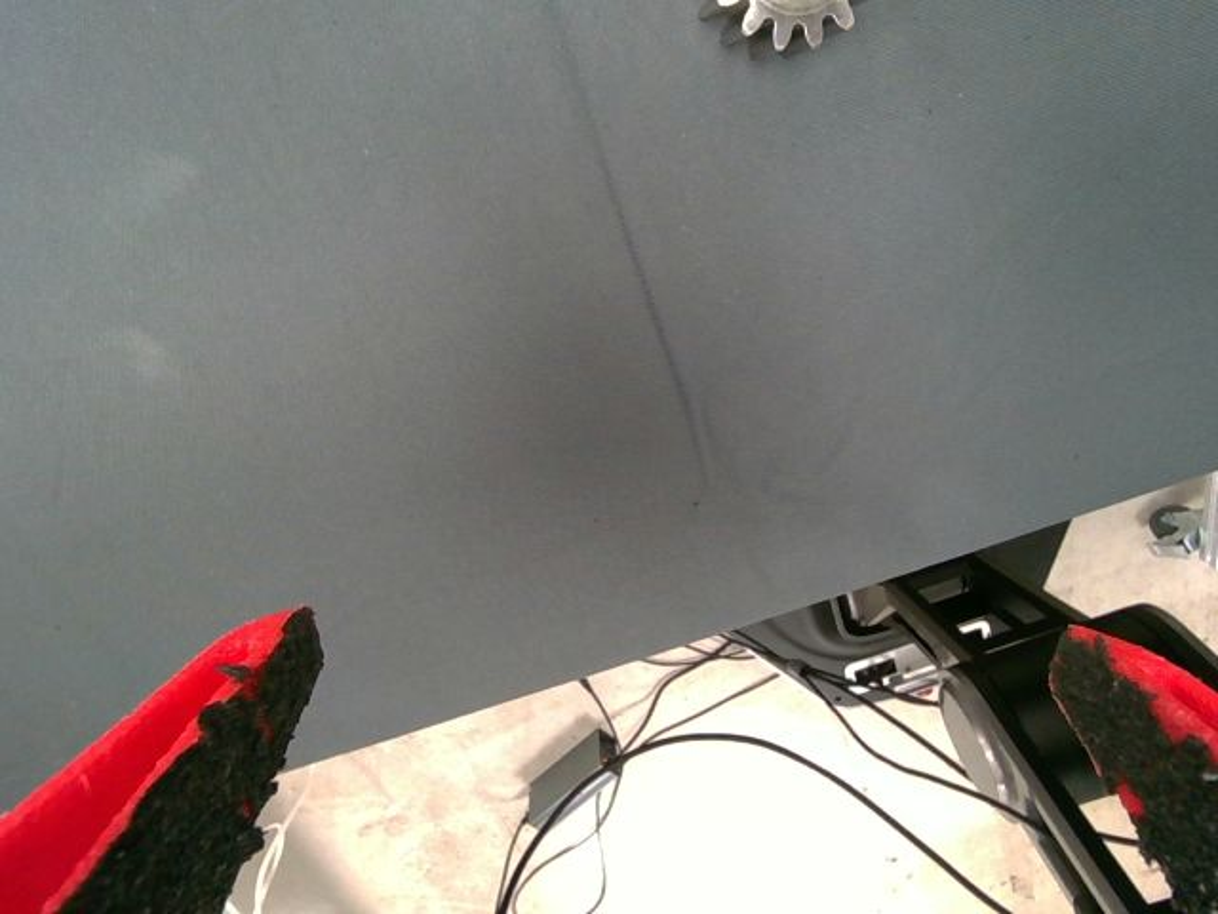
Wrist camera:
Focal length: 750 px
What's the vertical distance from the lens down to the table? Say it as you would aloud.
Two hundred sixty-seven millimetres
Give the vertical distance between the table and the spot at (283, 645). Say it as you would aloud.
One hundred ninety-three millimetres
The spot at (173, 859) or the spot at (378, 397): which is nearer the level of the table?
The spot at (378, 397)
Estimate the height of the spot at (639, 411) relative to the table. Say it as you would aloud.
Zero millimetres
